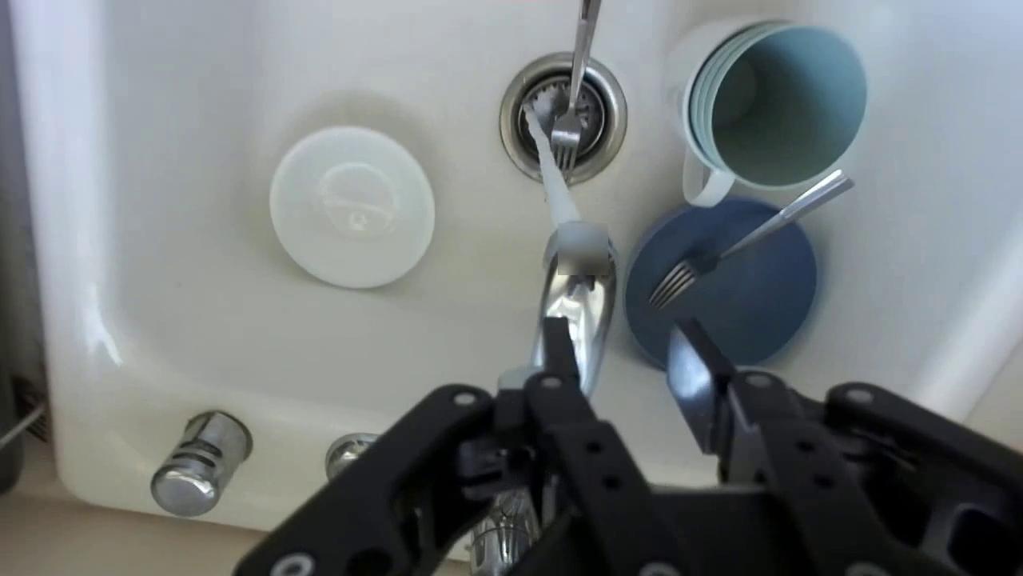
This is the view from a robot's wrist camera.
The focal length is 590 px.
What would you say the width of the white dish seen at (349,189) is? approximately 135mm
